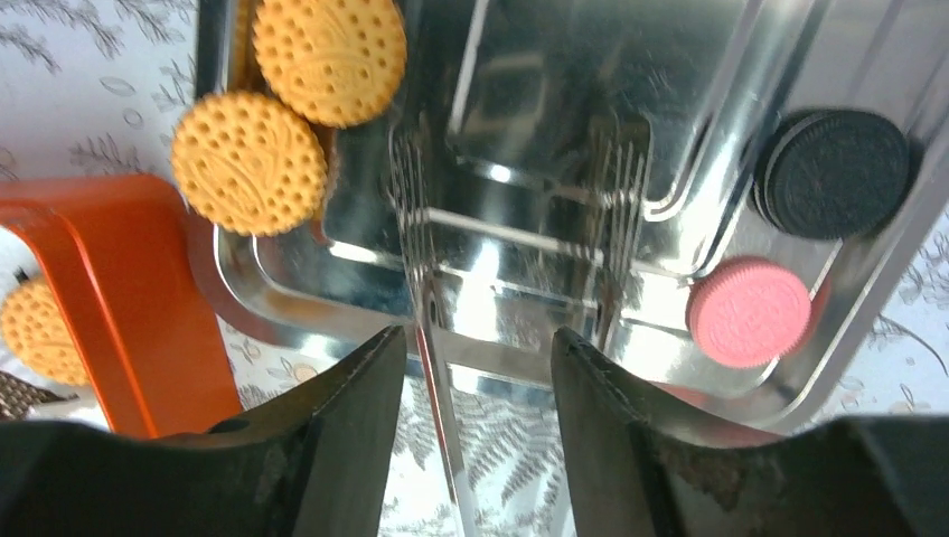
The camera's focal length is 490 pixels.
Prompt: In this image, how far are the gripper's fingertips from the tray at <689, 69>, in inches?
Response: 4.5 inches.

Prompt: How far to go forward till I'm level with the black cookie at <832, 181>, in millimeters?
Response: 46 millimeters.

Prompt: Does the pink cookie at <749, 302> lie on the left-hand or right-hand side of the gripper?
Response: Right.

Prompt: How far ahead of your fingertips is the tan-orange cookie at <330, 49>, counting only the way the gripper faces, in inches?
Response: 2.7 inches.

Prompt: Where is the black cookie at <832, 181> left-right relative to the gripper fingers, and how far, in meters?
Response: 0.120 meters right.

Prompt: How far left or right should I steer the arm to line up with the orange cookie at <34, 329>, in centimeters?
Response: 17.4 centimeters left.

